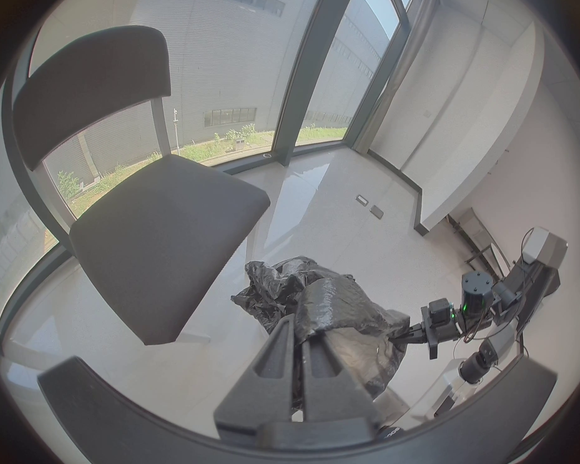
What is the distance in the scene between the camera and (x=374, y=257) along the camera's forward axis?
980mm

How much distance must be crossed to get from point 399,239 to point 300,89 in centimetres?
135.5

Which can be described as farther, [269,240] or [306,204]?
[306,204]

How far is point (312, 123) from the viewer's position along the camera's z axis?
1.416 m

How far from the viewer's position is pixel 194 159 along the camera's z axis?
2.748 ft

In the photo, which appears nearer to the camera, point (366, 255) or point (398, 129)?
point (366, 255)

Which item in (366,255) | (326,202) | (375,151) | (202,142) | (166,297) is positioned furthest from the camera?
(375,151)

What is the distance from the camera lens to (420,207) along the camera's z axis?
158.9cm

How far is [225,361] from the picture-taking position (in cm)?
46.9

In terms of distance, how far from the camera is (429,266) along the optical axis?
1104 mm

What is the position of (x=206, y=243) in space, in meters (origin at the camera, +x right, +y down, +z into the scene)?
(-0.142, 0.019, 0.257)

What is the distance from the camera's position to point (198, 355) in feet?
1.481

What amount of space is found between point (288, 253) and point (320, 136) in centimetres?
154.6

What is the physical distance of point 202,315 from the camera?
541 millimetres

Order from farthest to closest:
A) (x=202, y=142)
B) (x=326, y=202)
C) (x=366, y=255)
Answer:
(x=326, y=202) > (x=366, y=255) > (x=202, y=142)

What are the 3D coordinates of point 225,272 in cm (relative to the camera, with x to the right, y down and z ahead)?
(-28.2, 17.9, 67.8)

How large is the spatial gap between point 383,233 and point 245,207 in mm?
1181

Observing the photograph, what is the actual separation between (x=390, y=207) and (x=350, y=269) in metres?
1.000

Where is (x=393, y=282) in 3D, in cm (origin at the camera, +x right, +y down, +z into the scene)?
(65.5, 32.1, 89.6)

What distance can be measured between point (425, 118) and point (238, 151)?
2480mm

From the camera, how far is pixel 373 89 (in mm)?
1549

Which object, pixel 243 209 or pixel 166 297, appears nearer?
pixel 166 297

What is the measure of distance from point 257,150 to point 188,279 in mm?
1211
